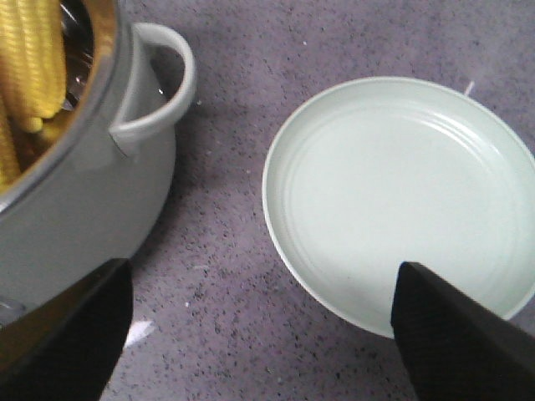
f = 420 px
Operator: Should a rope on the white plate at pixel (389, 171) be pulled rightwards to centre it in the frame?
Robot: no
Operator: As a diptych made by cutting this image in two, which panel omits the cob at pixel (32, 53), left or right?
Robot: right
Operator: If x were measured rightward from the left edge, which of the white plate at pixel (389, 171) and the image centre would have the higher x, the centre or the object?
Robot: the object
